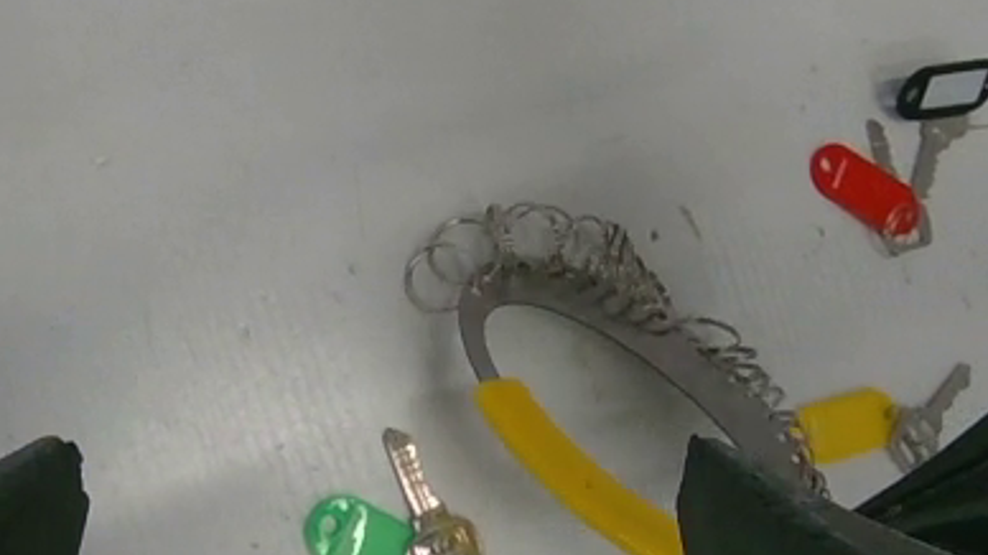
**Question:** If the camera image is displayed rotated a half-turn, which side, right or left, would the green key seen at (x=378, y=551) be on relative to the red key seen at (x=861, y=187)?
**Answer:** right

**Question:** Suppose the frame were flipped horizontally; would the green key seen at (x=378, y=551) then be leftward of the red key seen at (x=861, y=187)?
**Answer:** no

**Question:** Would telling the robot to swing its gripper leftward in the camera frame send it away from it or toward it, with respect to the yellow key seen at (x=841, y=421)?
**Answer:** away from it

